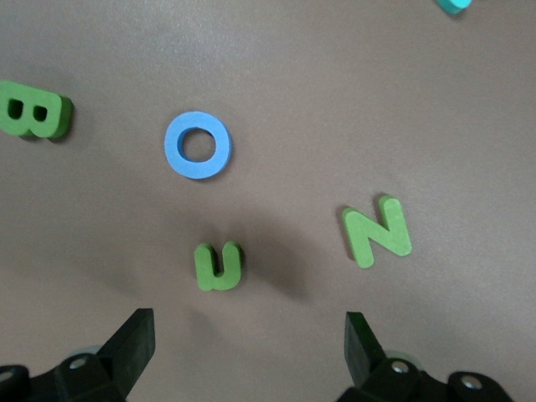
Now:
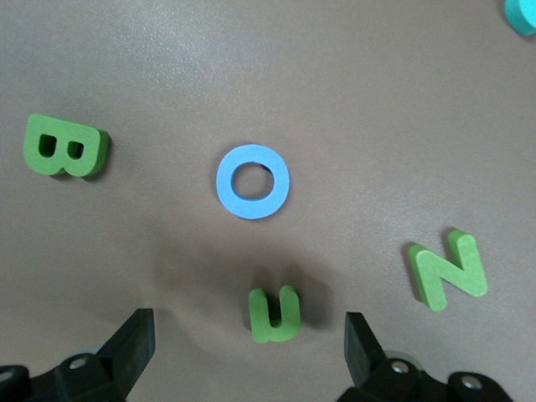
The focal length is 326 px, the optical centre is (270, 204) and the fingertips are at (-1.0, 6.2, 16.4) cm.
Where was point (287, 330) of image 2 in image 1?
[229, 280]
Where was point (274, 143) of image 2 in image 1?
[217, 111]
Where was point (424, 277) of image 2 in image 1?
[352, 236]
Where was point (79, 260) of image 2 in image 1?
[47, 213]
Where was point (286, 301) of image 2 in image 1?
[228, 254]
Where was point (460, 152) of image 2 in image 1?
[389, 122]
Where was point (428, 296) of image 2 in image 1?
[356, 254]
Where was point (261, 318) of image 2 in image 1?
[206, 269]
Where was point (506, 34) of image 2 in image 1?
[435, 14]
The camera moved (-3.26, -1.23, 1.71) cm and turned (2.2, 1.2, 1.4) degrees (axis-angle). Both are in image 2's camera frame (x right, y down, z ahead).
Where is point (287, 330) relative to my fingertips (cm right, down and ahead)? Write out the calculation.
In image 1: (229, 280)
Lens distortion: small
Without the rotation = (229, 280) rotated by (-2.2, -1.2, -1.4) degrees = (224, 295)
Disparity in x = 224 - 287 = -63 px
Pixels from centre = 224 - 270 = -46 px
Depth = (focal length · move right - pixels from centre · move ahead) / disparity = (326 · (-3.26) - (-46) · 1.71) / (-63) = (-1062.76 - (-78.66)) / (-63) = -984.1 / (-63) = 15.6 cm
Right of the camera = (x - centre x) · depth / focal length = (287 - 270) · 15.6 / 326 = 0.8 cm
Down from the camera = (y - centre y) · depth / focal length = (330 - 204) · 15.6 / 326 = 6.0 cm
Offset = (right, down, depth) - fingertips = (0.8, 6.0, 15.6) - (-1.0, 6.2, 16.4) = (1.8, -0.2, -0.8) cm
Between the fingers? yes
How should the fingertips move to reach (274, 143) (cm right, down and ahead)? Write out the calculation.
In image 1: (217, 111)
Lens distortion: small
Without the rotation = (217, 111) rotated by (-2.2, -1.2, -1.4) degrees = (208, 125)
Disparity in x = 208 - 274 = -66 px
Pixels from centre = 208 - 270 = -62 px
Depth = (focal length · move right - pixels from centre · move ahead) / disparity = (326 · (-3.26) - (-62) · 1.71) / (-66) = (-1062.76 - (-106.02)) / (-66) = -956.74 / (-66) = 14.5 cm
Right of the camera = (x - centre x) · depth / focal length = (274 - 270) · 14.5 / 326 = 0.2 cm
Down from the camera = (y - centre y) · depth / focal length = (143 - 204) · 14.5 / 326 = -2.7 cm
Offset = (right, down, depth) - fingertips = (0.2, -2.7, 14.5) - (-1.0, 6.2, 16.4) = (1.2, -8.9, -1.9) cm
Between the fingers? no
